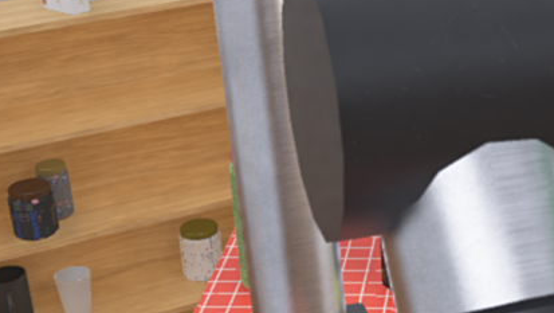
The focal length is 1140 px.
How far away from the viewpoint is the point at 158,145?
2477 mm

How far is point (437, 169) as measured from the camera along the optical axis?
1.018ft

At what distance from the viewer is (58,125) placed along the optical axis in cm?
220.8

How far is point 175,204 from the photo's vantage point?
2.343m

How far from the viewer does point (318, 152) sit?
33.7 centimetres

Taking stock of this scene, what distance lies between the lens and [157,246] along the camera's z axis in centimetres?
255.4

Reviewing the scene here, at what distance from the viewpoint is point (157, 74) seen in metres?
2.423

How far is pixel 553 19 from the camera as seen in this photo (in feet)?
1.017
